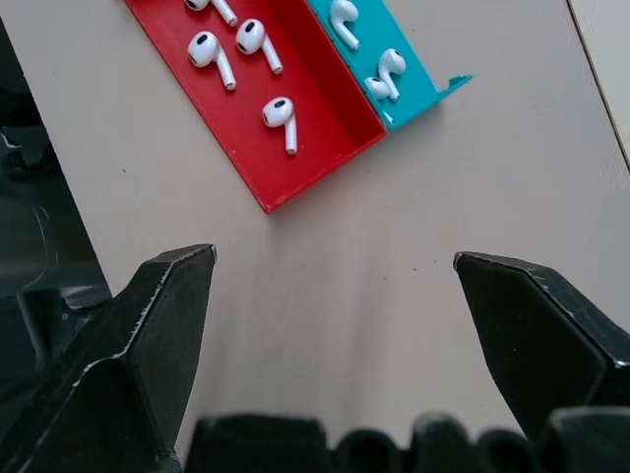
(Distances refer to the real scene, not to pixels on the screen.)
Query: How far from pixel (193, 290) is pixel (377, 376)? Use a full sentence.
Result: A straight line from pixel (377, 376) to pixel (193, 290) would be 6.2 inches long.
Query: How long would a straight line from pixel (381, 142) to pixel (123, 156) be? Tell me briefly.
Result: Pixel (381, 142) and pixel (123, 156) sit about 5.6 inches from each other.
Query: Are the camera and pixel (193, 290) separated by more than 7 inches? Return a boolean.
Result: false
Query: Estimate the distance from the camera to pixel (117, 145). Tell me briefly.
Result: The z-distance from the camera to pixel (117, 145) is 7.5 inches.
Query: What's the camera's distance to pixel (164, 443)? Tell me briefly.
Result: The distance between the lens and pixel (164, 443) is 2.6 inches.
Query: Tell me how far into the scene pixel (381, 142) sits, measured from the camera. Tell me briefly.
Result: Pixel (381, 142) has a depth from the camera of 9.2 inches.
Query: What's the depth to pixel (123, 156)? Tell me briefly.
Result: The depth at pixel (123, 156) is 7.5 inches.
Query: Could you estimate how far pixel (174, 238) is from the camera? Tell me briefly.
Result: Pixel (174, 238) lies at roughly 7.6 inches from the camera.
